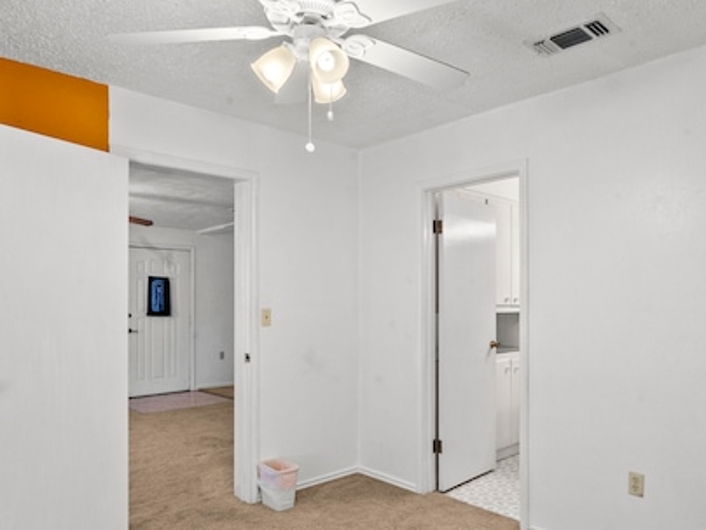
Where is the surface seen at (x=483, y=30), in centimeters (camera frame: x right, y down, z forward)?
(54, -96, 234)

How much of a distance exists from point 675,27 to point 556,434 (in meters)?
1.97

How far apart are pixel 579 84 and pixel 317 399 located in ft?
8.21

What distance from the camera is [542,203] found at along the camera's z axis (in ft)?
9.81

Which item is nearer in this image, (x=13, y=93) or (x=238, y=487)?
(x=13, y=93)

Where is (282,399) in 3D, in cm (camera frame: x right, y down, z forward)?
(-46, 88, 363)

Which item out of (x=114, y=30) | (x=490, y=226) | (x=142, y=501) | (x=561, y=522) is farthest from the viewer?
(x=490, y=226)

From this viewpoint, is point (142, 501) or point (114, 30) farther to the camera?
point (142, 501)

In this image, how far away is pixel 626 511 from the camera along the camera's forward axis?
256cm

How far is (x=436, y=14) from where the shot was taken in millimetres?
2203

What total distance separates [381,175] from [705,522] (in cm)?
274

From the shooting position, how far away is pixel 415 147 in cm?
374

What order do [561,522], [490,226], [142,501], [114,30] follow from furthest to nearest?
[490,226] > [142,501] > [561,522] > [114,30]

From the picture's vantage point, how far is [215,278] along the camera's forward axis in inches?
332

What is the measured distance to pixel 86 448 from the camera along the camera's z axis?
8.85 feet

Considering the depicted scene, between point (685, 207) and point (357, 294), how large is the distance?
224 cm

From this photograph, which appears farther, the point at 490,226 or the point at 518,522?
the point at 490,226

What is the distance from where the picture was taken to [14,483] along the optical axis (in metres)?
2.42

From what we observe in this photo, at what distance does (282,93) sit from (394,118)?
1257 millimetres

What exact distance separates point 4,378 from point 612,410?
2758mm

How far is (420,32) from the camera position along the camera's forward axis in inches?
92.4

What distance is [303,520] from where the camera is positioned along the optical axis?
10.3 feet

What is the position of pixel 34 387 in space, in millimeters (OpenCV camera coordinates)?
(-1403, 543, 2504)
